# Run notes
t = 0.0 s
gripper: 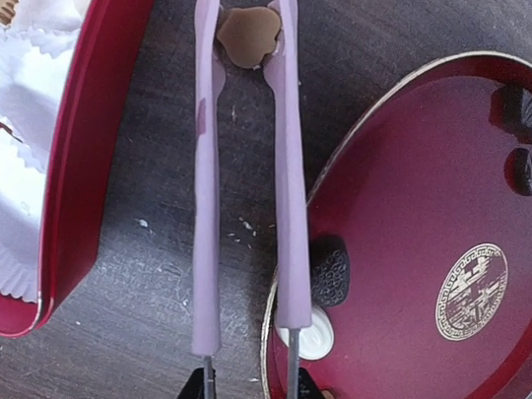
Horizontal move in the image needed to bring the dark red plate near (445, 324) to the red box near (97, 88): left.
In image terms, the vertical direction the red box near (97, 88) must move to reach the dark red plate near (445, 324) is down.
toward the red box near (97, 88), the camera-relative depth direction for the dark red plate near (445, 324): closer
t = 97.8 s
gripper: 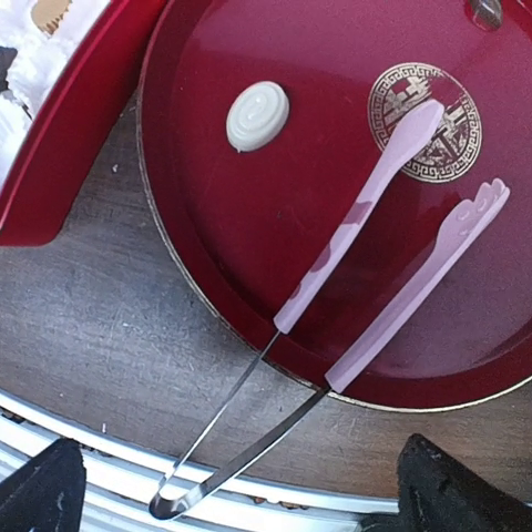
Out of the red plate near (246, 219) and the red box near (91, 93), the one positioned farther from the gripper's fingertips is the red box.
